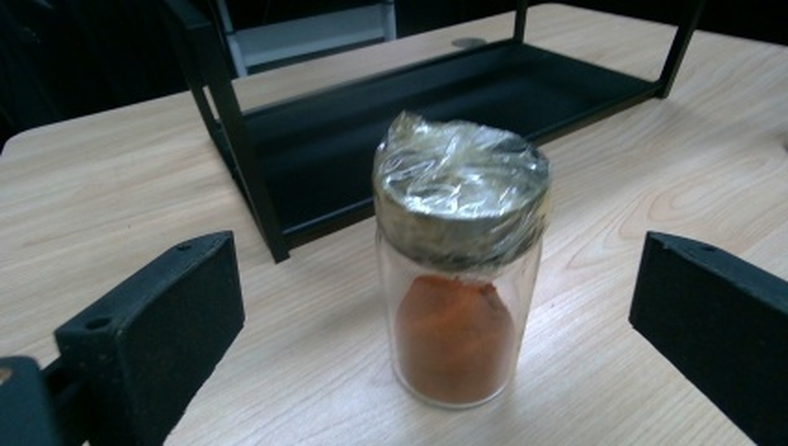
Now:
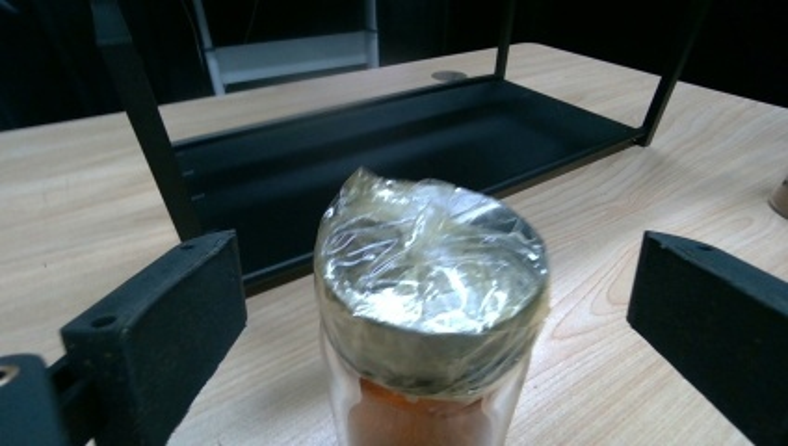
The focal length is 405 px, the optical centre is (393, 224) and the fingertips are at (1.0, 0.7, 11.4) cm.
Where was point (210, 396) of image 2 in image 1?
[279, 320]
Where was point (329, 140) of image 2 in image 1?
[360, 108]
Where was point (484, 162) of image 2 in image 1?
[504, 121]
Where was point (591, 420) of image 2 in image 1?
[600, 330]
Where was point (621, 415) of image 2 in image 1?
[626, 325]
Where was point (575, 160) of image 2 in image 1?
[593, 114]
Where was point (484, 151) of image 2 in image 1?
[504, 111]
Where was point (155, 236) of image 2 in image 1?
[215, 200]
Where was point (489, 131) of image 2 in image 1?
[508, 93]
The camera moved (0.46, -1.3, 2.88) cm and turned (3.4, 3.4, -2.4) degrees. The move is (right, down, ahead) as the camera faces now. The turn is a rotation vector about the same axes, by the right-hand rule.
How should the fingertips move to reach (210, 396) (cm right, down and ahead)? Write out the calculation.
In image 1: (279, 320)
Lens distortion: small
With the camera's turn undone = (279, 320) rotated by (-3.4, -3.4, 2.4) degrees = (246, 342)
Disparity in y = 342 − 396 = -54 px
Pixels from centre = 342 − 224 = 118 px
Depth = (focal length × move down − pixels from centre × move ahead) ÷ disparity = (405 × (-1.3) − 118 × 2.88) ÷ (-54) = (-526.5 − 339.84) ÷ (-54) = -866.34 ÷ (-54) = 16.0 cm
Right of the camera = (x − centre x) × depth ÷ focal length = (210 − 393) × 16.0 ÷ 405 = -7.2 cm
Down from the camera = (y − centre y) × depth ÷ focal length = (396 − 224) × 16.0 ÷ 405 = 6.8 cm
From the fingertips = (right, down, depth) − fingertips = (-7.2, 6.8, 16.0) − (1.0, 0.7, 11.4) = (-8.2, 6.1, 4.6) cm
If I closed now, would that point be between the fingertips? no
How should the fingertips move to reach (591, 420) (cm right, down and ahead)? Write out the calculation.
In image 1: (600, 330)
Lens distortion: small
With the camera's turn undone = (600, 330) rotated by (-3.4, -3.4, 2.4) degrees = (569, 361)
Disparity in y = 361 − 420 = -59 px
Pixels from centre = 361 − 224 = 137 px
Depth = (focal length × move down − pixels from centre × move ahead) ÷ disparity = (405 × (-1.3) − 137 × 2.88) ÷ (-59) = (-526.5 − 394.56) ÷ (-59) = -921.06 ÷ (-59) = 15.6 cm
Right of the camera ≈ 7.7 cm
Down from the camera ≈ 7.7 cm
From the fingertips = (right, down, depth) − fingertips = (7.7, 7.7, 15.6) − (1.0, 0.7, 11.4) = (6.7, 7.0, 4.2) cm
If I closed now, would that point be between the fingertips? no
